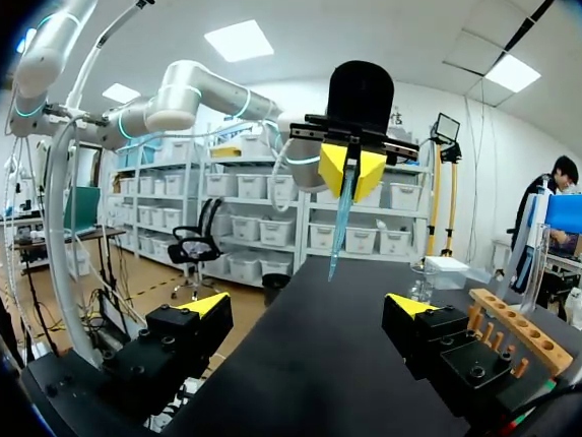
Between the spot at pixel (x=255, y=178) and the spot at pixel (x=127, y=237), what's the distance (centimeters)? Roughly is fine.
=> 262
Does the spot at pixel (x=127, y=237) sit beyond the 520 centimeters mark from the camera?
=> no
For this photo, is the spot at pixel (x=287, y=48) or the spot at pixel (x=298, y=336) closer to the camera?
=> spot at pixel (x=298, y=336)
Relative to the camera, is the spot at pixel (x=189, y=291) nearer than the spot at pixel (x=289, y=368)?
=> no
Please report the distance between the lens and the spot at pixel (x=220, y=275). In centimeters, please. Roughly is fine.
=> 221
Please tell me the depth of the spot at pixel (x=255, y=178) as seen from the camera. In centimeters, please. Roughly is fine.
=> 205
